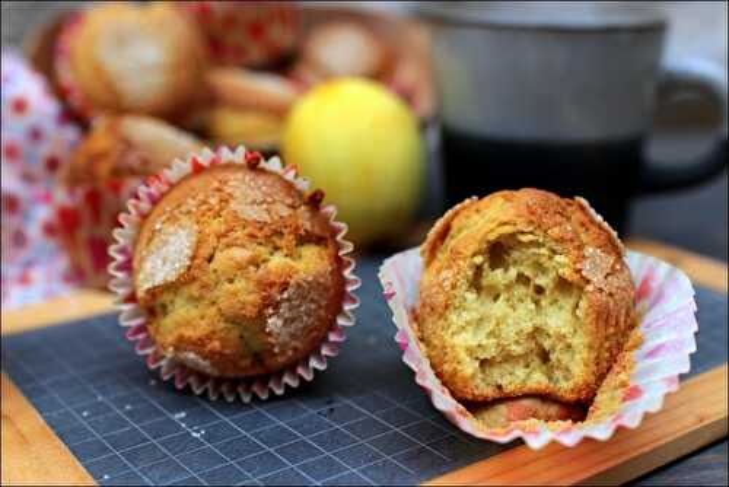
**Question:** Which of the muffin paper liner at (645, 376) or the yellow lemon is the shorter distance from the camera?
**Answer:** muffin paper liner

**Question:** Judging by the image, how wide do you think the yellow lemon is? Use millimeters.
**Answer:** 68

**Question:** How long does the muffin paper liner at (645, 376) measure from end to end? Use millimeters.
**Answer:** 86

